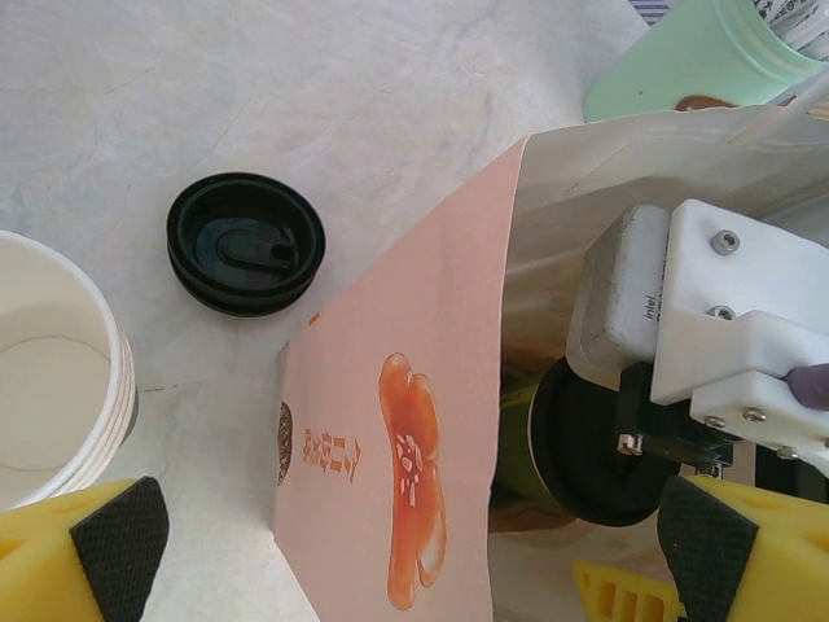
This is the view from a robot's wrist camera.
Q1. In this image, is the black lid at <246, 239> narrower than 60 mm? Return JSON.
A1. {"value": false}

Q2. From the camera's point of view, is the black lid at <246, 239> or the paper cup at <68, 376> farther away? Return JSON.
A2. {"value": "black lid"}

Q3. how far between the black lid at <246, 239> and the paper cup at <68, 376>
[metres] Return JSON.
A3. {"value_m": 0.12}

